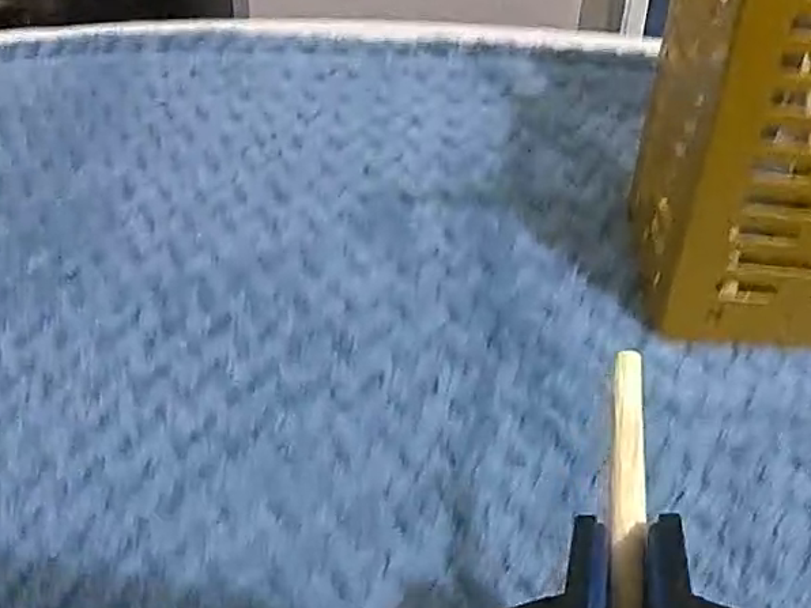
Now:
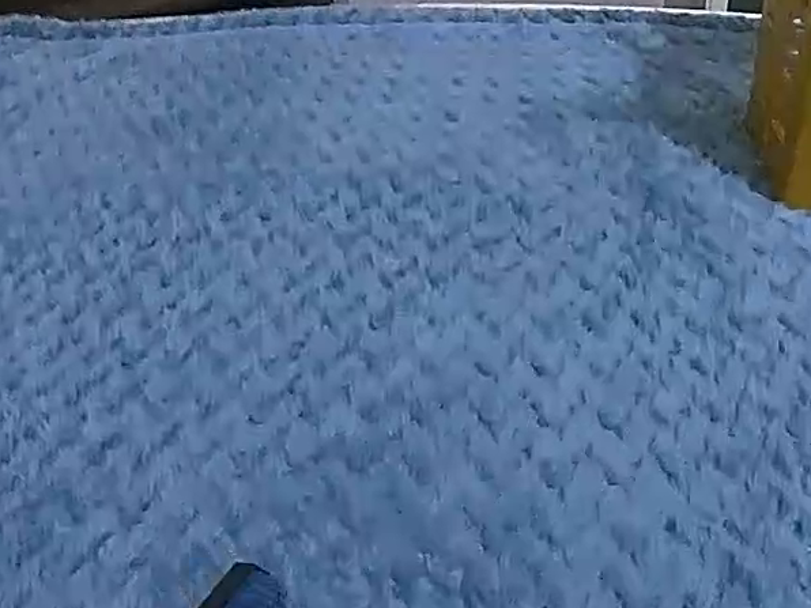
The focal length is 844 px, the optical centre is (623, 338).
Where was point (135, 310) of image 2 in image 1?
out of view
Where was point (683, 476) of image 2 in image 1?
out of view
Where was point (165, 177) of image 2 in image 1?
out of view
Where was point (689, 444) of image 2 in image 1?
out of view
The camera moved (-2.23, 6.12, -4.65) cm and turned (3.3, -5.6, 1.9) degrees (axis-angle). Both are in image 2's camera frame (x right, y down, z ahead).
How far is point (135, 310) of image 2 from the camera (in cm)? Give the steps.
Match in image 1: out of view, so can't triangulate
Depth by eye ≈ 23.0 cm
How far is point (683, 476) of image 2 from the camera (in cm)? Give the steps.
Match in image 1: out of view, so can't triangulate
Depth by eye ≈ 20.2 cm
